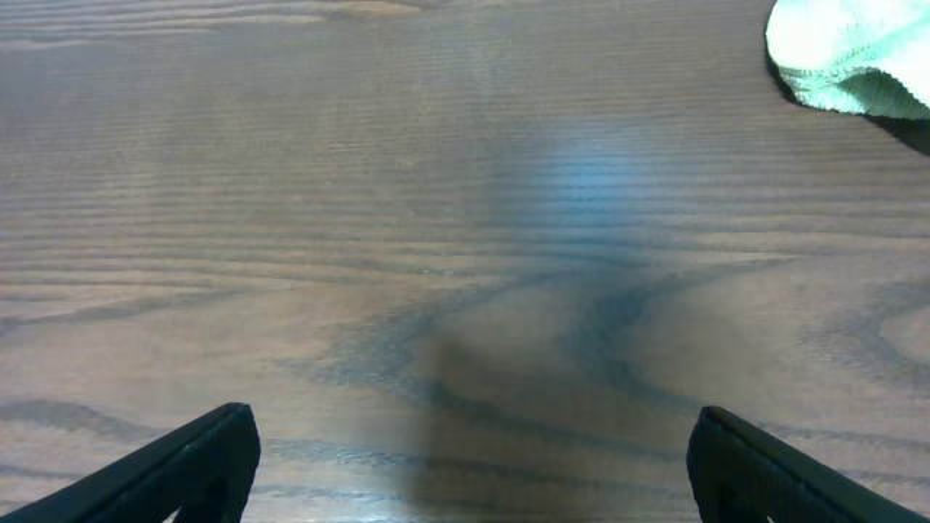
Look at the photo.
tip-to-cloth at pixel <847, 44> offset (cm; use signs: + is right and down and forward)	(19.2, -6.7, 19.1)
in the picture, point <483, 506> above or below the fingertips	below
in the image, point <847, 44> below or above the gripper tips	above
